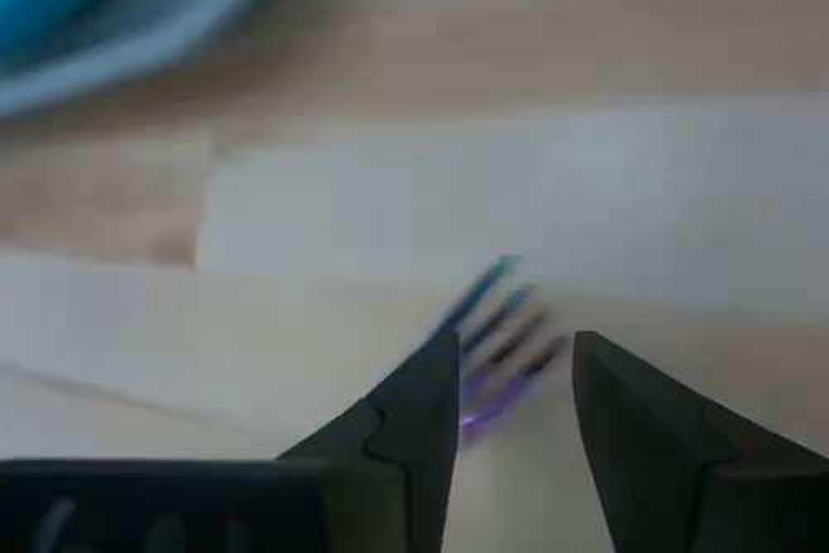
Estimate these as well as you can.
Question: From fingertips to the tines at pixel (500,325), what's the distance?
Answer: 0.025 meters

